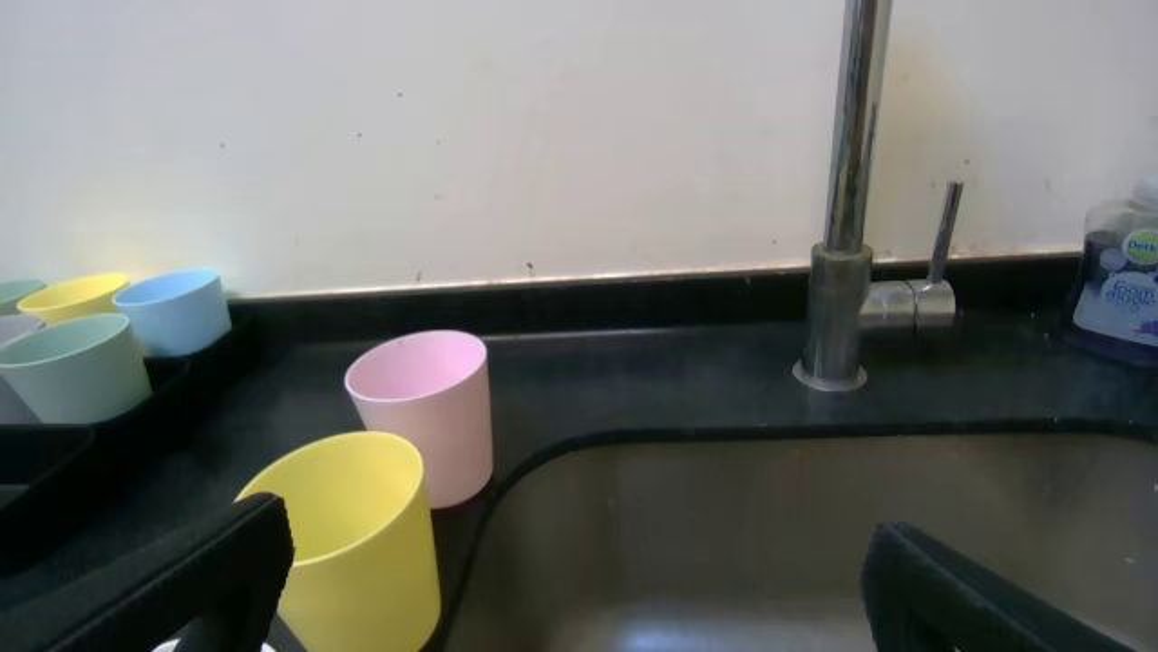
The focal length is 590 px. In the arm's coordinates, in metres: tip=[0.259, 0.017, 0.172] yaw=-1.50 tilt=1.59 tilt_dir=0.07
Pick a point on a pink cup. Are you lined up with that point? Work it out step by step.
Pink cup: pixel (422, 408)
Spot straight below the gripper: below the picture
Offset right in the picture ~ -0.090 m
Offset up in the picture ~ 0.169 m
Picture right, in the arm's axes = (cos(yaw), sin(yaw)) = (cos(-1.50), sin(-1.50)) = (0.071, -0.997)
Picture up, in the arm's axes = (-sin(yaw), cos(yaw)) = (0.997, 0.071)
Move = offset right * picture right + offset up * picture up = -0.090 * (0.071, -0.997) + 0.169 * (0.997, 0.071) = (0.162, 0.102) m
Goal = tip + move = (0.259, 0.017) + (0.162, 0.102) = (0.421, 0.119) m
Distance to move = sqrt(0.162**2 + 0.102**2) = 0.191 m
Lined up (within 0.02 m)? 0.191 >= 0.02, so no
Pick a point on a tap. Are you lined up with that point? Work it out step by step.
Tap: pixel (842, 200)
Spot straight below the gripper: below the picture
Offset right in the picture ~ 0.152 m
Offset up in the picture ~ 0.286 m
Picture right, in the arm's axes = (cos(yaw), sin(yaw)) = (cos(-1.50), sin(-1.50)) = (0.071, -0.997)
Picture up, in the arm's axes = (-sin(yaw), cos(yaw)) = (0.997, 0.071)
Move = offset right * picture right + offset up * picture up = 0.152 * (0.071, -0.997) + 0.286 * (0.997, 0.071) = (0.296, -0.131) m
Goal = tip + move = (0.259, 0.017) + (0.296, -0.131) = (0.555, -0.114) m
Distance to move = sqrt(0.296**2 + (-0.131)**2) = 0.324 m
Lined up (within 0.02 m)? 0.324 >= 0.02, so no
